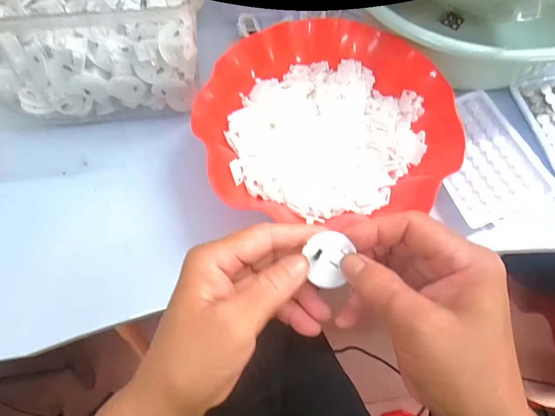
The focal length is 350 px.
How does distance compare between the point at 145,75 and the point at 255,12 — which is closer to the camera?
the point at 145,75

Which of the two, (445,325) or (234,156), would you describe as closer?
(445,325)

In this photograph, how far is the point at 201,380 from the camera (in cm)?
16.8

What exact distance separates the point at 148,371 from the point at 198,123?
203 millimetres

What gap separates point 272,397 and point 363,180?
0.28 m

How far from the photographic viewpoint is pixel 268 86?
351 millimetres

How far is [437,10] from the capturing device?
16.90 inches

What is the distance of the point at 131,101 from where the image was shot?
354 millimetres

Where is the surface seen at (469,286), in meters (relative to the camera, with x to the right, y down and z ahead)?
(0.092, 0.037, 0.168)

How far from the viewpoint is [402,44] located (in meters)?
0.34

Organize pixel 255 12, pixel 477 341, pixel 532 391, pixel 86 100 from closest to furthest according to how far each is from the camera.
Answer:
pixel 477 341
pixel 86 100
pixel 255 12
pixel 532 391

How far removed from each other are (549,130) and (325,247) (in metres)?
0.30

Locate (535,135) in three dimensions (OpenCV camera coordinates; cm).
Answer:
(26.1, -7.3, 35.6)

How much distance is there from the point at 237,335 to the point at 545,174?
33.3cm

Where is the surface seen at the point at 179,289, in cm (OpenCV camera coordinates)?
(-5.3, 4.4, 19.0)

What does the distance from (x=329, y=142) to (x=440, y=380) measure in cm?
23.7

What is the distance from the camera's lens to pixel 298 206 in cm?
31.3

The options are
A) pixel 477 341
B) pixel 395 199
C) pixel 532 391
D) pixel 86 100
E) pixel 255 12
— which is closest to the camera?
pixel 477 341

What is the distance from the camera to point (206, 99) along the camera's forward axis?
1.044ft

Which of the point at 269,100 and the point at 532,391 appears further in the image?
the point at 532,391

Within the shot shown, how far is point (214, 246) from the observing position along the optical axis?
0.20m

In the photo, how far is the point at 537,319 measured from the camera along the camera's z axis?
86.5 centimetres

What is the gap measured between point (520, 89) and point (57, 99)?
0.47 meters
